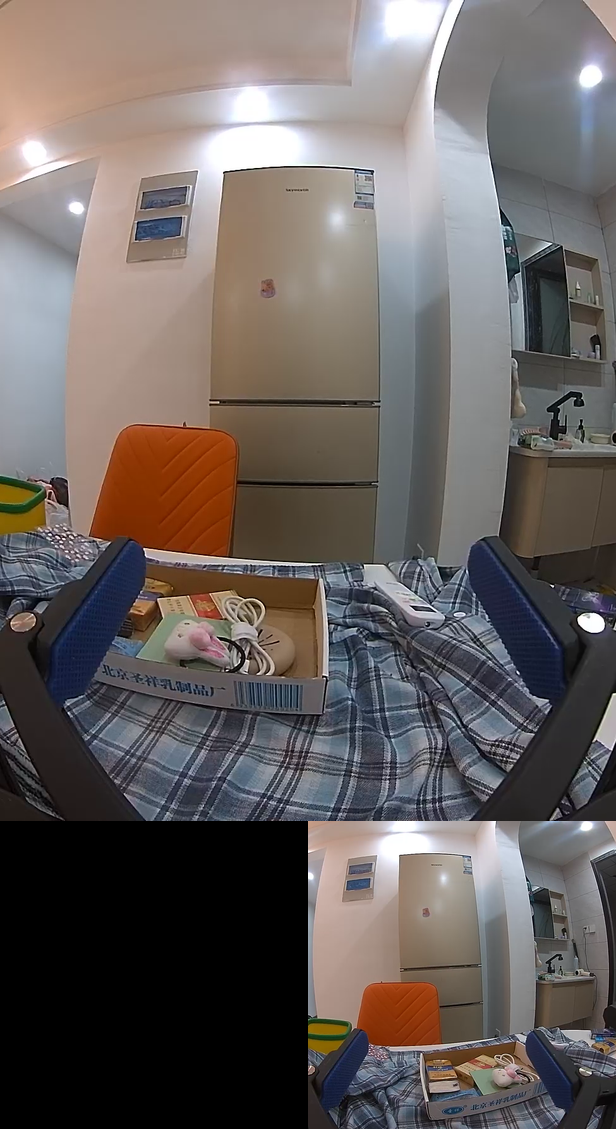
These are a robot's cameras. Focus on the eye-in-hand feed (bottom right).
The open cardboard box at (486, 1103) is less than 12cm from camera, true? No
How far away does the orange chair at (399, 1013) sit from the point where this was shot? 70.8cm
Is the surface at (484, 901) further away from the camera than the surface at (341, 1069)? Yes
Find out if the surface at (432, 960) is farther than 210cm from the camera No
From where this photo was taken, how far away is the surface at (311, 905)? 249.0cm
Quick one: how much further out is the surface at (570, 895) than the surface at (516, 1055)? 156.2cm
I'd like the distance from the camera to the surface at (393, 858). 152.7cm
